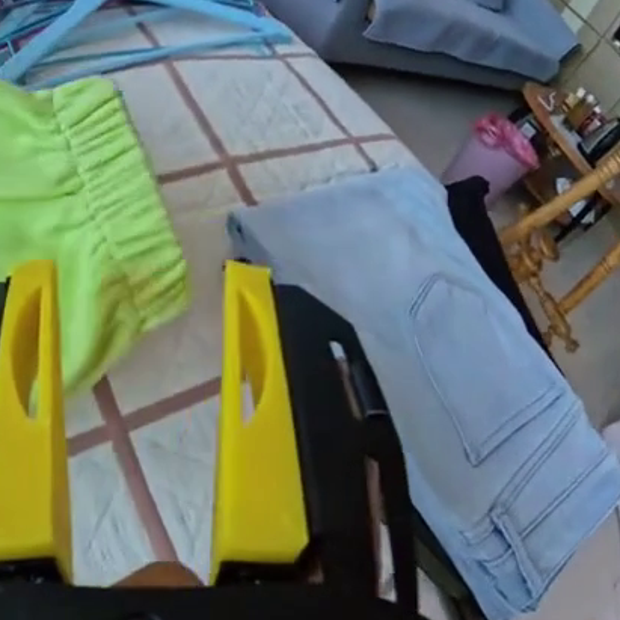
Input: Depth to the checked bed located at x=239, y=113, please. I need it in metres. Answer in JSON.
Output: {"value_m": 0.397}
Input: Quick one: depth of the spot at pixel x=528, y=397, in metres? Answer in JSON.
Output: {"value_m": 0.324}
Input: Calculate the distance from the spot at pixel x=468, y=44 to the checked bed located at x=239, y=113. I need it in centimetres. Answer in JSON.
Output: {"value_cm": 166.8}
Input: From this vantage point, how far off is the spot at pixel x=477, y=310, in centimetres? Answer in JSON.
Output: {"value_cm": 35.5}
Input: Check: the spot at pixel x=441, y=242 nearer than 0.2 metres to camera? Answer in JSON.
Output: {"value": false}
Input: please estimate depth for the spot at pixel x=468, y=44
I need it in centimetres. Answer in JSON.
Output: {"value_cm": 157.8}
